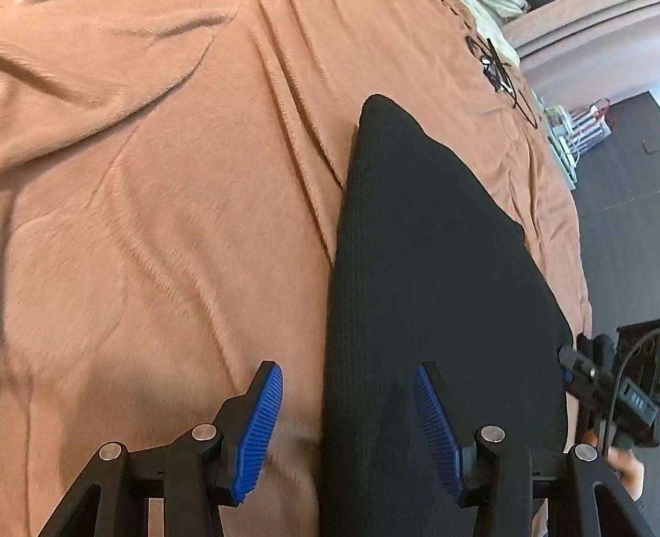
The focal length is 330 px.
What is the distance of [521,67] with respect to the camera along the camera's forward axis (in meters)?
1.13

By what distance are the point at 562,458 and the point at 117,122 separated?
0.19 m

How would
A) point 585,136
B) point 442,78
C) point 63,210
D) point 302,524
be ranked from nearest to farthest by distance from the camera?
point 63,210 → point 302,524 → point 442,78 → point 585,136

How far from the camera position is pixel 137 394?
0.307 feet

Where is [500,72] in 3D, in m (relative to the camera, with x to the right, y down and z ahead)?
(0.322, -0.383, 0.497)

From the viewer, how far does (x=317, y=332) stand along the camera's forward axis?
0.15m

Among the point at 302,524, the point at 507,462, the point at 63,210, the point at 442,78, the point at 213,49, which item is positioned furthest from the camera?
the point at 442,78

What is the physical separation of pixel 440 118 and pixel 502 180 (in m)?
0.13

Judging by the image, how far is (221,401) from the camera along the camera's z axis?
0.11 m

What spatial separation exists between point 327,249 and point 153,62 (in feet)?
0.43

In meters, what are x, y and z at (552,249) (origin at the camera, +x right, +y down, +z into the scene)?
(0.347, -0.034, 0.435)

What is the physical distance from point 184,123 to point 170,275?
0.227ft

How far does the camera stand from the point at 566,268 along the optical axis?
18.61 inches

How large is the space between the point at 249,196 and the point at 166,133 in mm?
48

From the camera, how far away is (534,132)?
0.53 m

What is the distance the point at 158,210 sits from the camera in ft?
0.38

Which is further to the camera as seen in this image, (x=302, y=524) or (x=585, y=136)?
(x=585, y=136)

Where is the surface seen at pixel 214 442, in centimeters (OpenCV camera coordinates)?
(-2.9, 4.2, 7.0)

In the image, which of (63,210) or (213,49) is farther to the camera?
(213,49)

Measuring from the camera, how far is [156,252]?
0.364 feet

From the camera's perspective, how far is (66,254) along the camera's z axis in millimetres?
89

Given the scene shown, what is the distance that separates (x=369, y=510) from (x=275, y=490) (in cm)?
4.1
